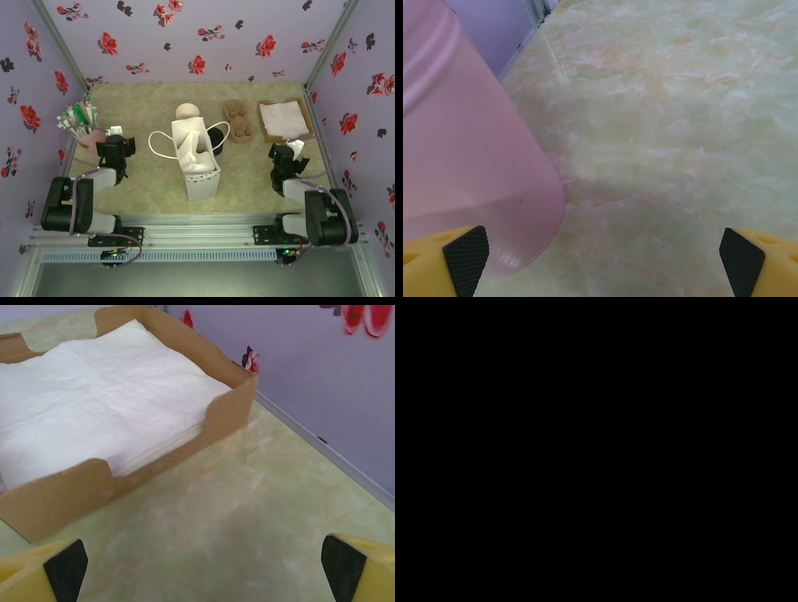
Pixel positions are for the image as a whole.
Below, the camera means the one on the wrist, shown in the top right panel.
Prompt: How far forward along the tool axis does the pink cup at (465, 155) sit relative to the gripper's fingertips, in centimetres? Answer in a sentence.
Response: Along where the gripper points, the separation between its tips and the pink cup at (465, 155) is 1.7 centimetres.

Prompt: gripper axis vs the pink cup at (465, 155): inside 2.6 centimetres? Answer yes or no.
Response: No

